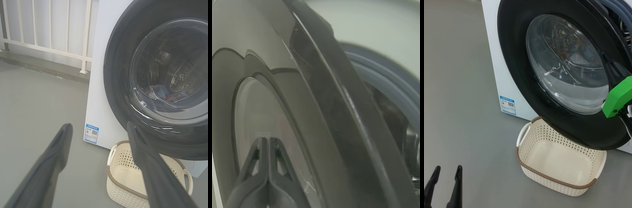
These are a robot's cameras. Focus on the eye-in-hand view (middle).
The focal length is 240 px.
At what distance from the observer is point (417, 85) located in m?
0.253

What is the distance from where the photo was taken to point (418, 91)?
253 millimetres

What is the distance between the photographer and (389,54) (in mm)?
257

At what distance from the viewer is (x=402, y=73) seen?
0.255m

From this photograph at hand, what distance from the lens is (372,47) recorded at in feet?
0.861

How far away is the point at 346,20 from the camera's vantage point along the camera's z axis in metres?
0.267
